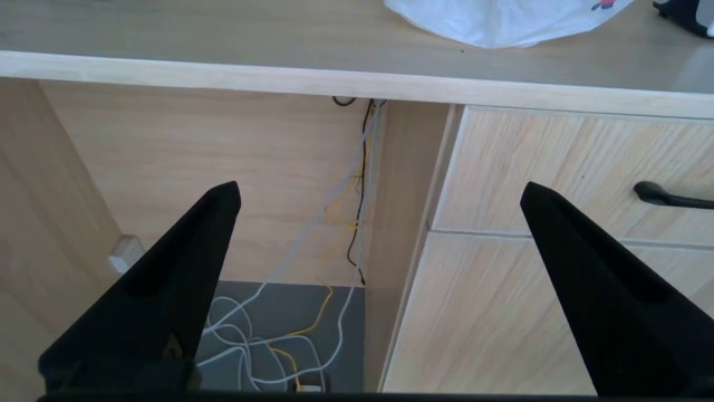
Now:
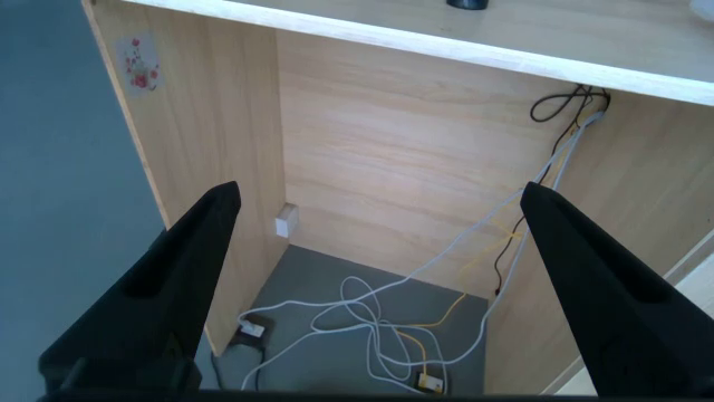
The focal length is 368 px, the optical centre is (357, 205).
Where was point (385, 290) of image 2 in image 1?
[252, 302]
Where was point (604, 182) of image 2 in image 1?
[391, 164]
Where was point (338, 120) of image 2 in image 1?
[139, 136]
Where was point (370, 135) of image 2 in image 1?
[181, 147]
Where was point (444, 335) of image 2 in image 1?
[318, 337]
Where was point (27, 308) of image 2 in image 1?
out of view
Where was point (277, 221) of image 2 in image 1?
[112, 259]
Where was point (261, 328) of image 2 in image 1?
hidden
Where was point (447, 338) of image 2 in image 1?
[320, 340]
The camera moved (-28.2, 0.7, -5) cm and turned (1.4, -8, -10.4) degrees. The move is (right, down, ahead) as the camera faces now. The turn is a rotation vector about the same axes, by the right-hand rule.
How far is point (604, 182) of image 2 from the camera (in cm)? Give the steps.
In image 1: (391, 164)
Lens distortion: small
Corrected for the turn = (391, 164) rotated by (-1.4, 8, 10.4) degrees = (450, 184)
Shift in x = 450 - 604 = -154 px
Pixels from centre = 450 - 357 = 93 px
Depth = (focal length * move right - pixels from centre * move ahead) / shift = (368 * (-28.2) - 93 * (-5)) / (-154) = (-10377.6 - (-465)) / (-154) = -9912.6 / (-154) = 64.4 cm
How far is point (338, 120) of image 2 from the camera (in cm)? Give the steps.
In image 1: (139, 136)
Lens distortion: small
Corrected for the turn = (139, 136) rotated by (-1.4, 8, 10.4) degrees = (218, 118)
Shift in x = 218 - 338 = -120 px
Pixels from centre = 218 - 357 = -139 px
Depth = (focal length * move right - pixels from centre * move ahead) / shift = (368 * (-28.2) - (-139) * (-5)) / (-120) = (-10377.6 - 695) / (-120) = -11072.6 / (-120) = 92.3 cm
